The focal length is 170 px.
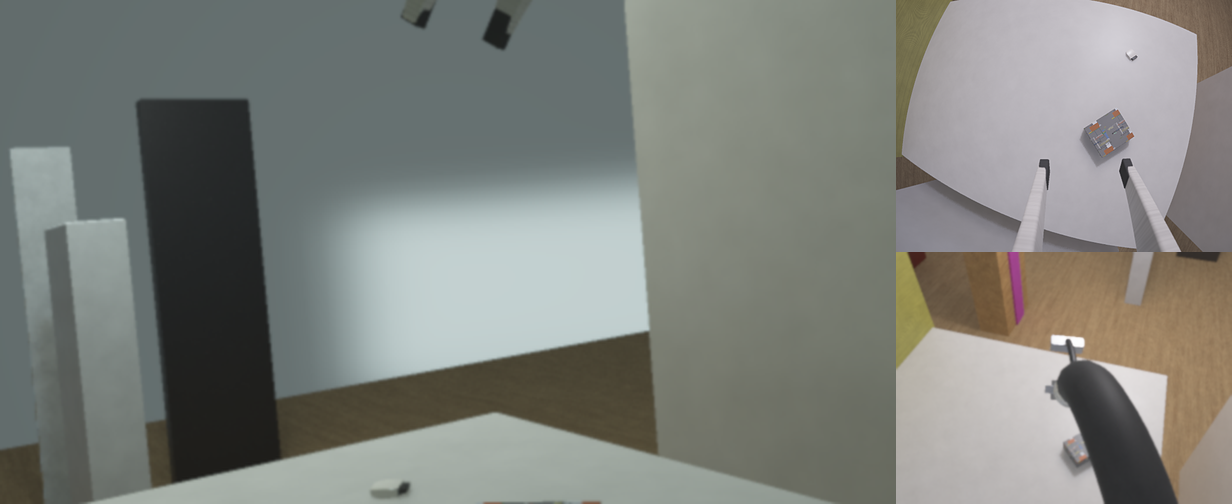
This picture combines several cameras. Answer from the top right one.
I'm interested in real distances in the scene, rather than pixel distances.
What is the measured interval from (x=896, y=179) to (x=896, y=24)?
210.5 centimetres

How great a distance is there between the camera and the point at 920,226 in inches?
16.30

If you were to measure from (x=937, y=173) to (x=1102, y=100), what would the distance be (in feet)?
2.00

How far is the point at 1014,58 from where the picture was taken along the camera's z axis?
48.6 cm

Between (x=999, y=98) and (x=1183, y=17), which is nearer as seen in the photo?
(x=999, y=98)

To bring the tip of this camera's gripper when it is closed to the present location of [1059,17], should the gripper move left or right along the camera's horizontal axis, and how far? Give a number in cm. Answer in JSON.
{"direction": "left", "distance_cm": 3.0}

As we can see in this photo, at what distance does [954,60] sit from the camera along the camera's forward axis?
0.52 m

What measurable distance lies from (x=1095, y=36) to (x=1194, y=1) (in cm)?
174.9

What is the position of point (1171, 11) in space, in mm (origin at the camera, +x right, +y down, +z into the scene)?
(990, -1048, 1148)

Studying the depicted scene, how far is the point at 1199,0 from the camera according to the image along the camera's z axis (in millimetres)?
1113

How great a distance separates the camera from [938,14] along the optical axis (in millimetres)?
519

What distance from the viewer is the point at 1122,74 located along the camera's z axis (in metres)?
0.45

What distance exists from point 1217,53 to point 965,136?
197.1cm

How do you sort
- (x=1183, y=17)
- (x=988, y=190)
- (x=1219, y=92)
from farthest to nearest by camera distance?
(x=1183, y=17)
(x=1219, y=92)
(x=988, y=190)

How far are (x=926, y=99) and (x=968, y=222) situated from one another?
1.745 feet

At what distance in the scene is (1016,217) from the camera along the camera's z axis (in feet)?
1.51

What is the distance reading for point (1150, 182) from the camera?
16.69 inches

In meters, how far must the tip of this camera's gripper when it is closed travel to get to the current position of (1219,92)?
0.83

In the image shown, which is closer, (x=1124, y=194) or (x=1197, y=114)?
(x=1124, y=194)

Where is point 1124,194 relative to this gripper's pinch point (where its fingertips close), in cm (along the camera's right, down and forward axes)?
(14.8, 15.6, 30.3)

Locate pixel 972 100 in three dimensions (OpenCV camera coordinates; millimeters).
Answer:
(-286, -80, 495)

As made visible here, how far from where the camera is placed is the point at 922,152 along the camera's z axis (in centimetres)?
51.4

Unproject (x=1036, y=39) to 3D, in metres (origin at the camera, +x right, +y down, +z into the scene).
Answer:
(-0.085, -0.260, 0.482)

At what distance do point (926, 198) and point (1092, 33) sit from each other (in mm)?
969

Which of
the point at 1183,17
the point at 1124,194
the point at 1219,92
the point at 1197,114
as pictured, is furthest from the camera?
the point at 1183,17

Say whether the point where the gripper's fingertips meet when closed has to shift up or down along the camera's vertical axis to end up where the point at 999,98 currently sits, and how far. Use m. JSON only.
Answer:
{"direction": "up", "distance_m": 0.109}
